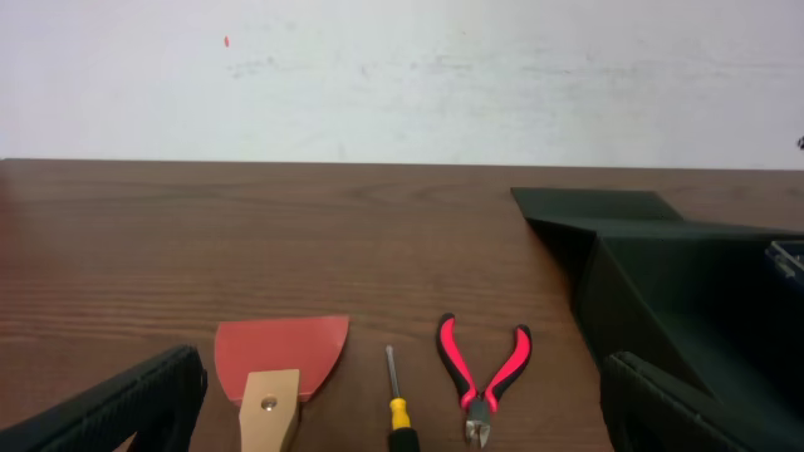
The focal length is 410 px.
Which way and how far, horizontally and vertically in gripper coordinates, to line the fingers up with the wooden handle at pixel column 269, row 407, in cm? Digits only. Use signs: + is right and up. -8.6, -14.3
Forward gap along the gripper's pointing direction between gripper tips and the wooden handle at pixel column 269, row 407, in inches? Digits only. 4.3
